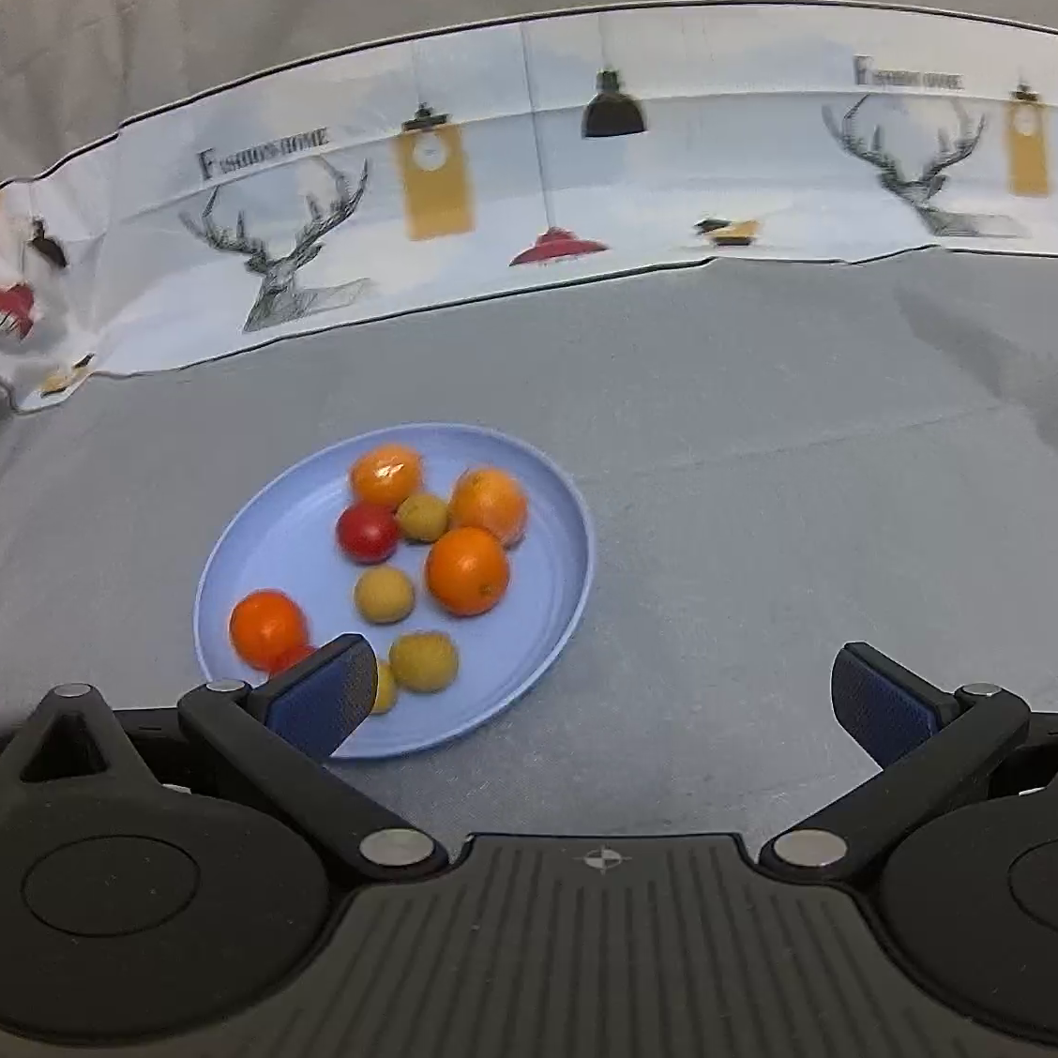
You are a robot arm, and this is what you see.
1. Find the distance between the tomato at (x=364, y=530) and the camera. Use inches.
13.0 in.
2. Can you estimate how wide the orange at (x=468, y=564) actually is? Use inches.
1.5 in.
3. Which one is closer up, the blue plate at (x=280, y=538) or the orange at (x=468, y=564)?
The orange.
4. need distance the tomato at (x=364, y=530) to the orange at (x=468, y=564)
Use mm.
68 mm.
